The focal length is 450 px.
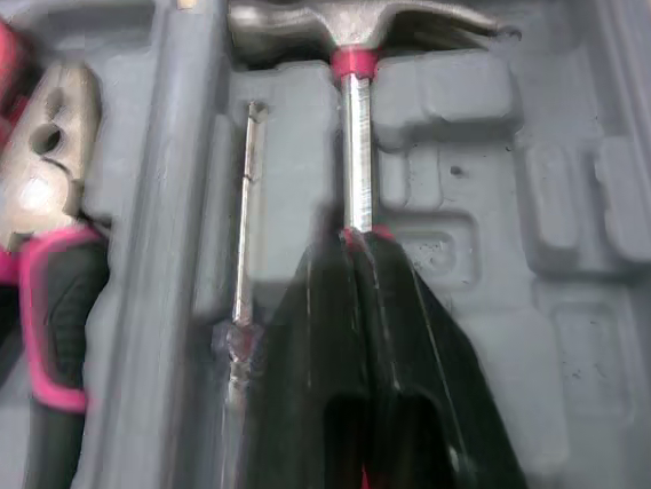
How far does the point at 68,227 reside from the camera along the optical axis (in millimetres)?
112

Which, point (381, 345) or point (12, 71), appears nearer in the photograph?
point (381, 345)

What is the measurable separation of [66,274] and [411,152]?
8.8 centimetres

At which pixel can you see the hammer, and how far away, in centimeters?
(357, 142), 10.8 centimeters

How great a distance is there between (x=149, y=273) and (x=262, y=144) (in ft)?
0.138

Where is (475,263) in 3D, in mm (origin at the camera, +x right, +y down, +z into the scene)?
(35, 4, 102)

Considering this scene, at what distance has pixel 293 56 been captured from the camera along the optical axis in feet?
0.403

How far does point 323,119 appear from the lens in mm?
113

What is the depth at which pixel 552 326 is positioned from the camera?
0.092 m

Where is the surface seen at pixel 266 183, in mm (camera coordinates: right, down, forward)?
(-15, -15, 113)

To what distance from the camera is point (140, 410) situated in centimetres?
9.7

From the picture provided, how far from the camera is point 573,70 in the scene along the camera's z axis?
0.373 feet

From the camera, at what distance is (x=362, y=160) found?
0.350 ft

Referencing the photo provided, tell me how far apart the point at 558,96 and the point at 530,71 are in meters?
0.011

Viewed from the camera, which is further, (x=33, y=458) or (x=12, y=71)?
(x=12, y=71)

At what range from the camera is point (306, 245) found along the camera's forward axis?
0.104 m

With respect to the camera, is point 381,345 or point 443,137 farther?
point 443,137

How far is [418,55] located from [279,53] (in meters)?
0.038
